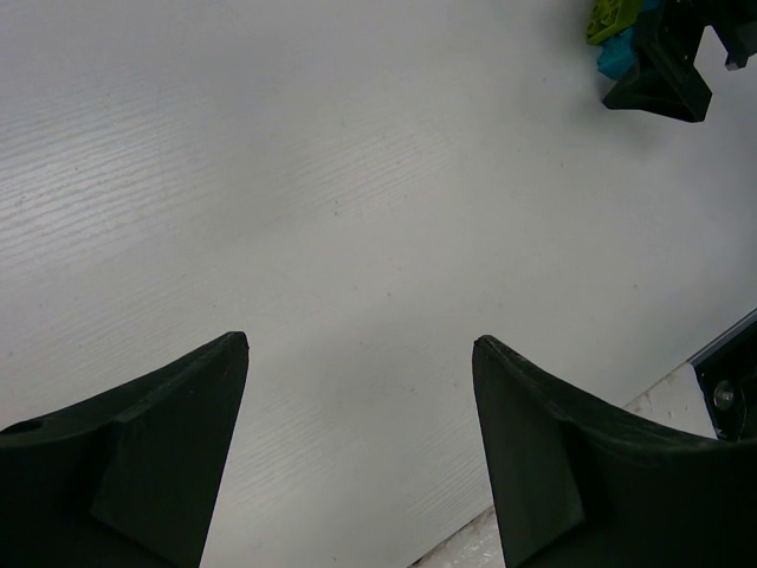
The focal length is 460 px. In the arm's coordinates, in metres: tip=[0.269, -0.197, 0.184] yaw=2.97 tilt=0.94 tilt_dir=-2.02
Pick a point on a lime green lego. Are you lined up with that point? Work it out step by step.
Lime green lego: pixel (606, 24)
Going straight down, the gripper lands at: (277, 317)
Error right in the picture ≈ 0.247 m
Error up in the picture ≈ 0.230 m
Picture right, in the arm's axes = (cos(yaw), sin(yaw)) = (cos(2.97), sin(2.97)) = (-0.985, 0.171)
Picture up, in the arm's axes = (-sin(yaw), cos(yaw)) = (-0.171, -0.985)
Move = error right * picture right + error up * picture up = 0.247 * (-0.985, 0.171) + 0.230 * (-0.171, -0.985) = (-0.283, -0.184) m
Target = tip + move = (0.269, -0.197) + (-0.283, -0.184) = (-0.014, -0.381) m
Length of the move = sqrt((-0.283)^2 + (-0.184)^2) = 0.338 m
Lined up (within 0.02 m)? 0.338 >= 0.02, so no
